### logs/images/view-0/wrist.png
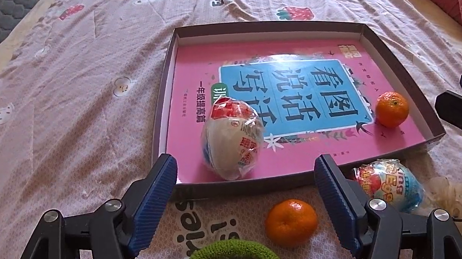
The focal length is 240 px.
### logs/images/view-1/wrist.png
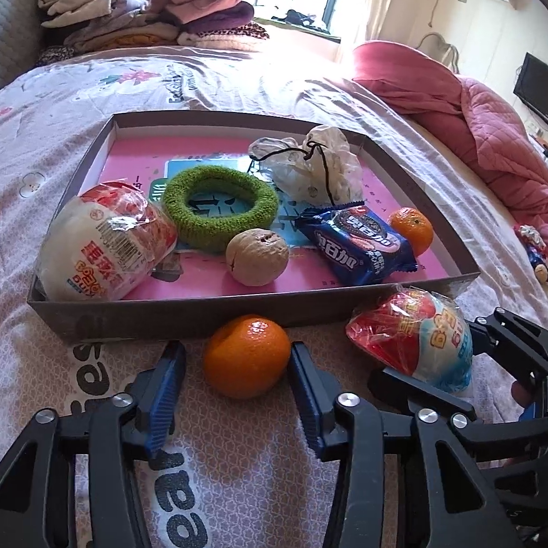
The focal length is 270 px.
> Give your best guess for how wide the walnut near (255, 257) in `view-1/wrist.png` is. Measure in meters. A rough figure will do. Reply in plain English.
0.03 m or so.
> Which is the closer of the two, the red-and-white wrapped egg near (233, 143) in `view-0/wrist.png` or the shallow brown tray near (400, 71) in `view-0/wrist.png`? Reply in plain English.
Looks like the red-and-white wrapped egg.
